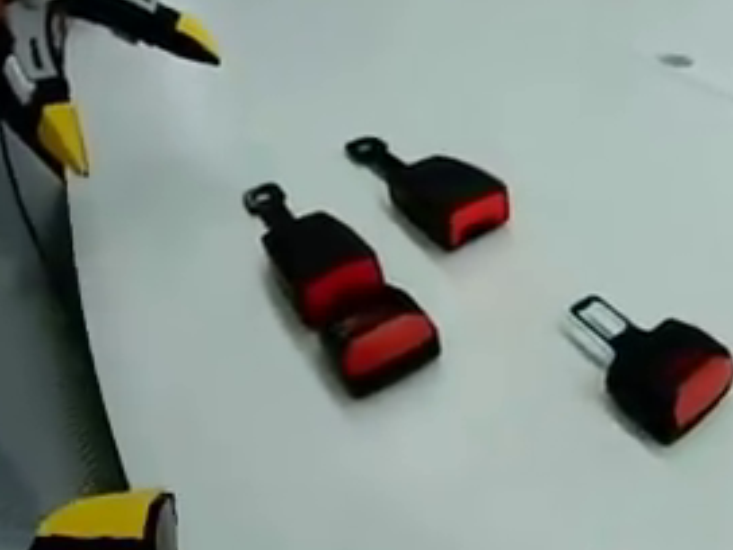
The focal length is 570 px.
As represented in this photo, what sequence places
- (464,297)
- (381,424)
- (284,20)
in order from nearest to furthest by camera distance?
1. (381,424)
2. (464,297)
3. (284,20)

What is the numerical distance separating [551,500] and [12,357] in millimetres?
310

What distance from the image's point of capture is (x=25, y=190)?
1.429 feet

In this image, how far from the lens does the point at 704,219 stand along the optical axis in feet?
1.150

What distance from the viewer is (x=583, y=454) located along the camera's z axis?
0.771 ft

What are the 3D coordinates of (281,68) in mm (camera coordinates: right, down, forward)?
(-103, -232, 619)

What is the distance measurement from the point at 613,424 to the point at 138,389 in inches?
9.82

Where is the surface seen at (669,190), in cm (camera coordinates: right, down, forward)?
(22.5, -6.4, 38.1)

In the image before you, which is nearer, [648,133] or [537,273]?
[537,273]

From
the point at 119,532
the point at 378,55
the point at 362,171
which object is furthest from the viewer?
the point at 378,55

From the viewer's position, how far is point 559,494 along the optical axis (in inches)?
8.76

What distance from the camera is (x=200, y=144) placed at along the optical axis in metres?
0.509

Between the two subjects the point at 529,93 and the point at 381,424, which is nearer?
the point at 381,424

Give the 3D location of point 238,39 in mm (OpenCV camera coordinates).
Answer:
(-186, -319, 728)

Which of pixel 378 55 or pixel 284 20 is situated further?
pixel 284 20

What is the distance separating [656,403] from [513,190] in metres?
0.213

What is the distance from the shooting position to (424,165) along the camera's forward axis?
0.375 metres

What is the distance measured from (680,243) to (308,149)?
304 millimetres

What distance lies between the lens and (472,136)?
460 mm

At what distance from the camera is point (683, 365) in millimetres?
228

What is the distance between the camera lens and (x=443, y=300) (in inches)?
12.70

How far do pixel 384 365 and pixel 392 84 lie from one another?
0.357 m

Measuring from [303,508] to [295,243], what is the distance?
150mm
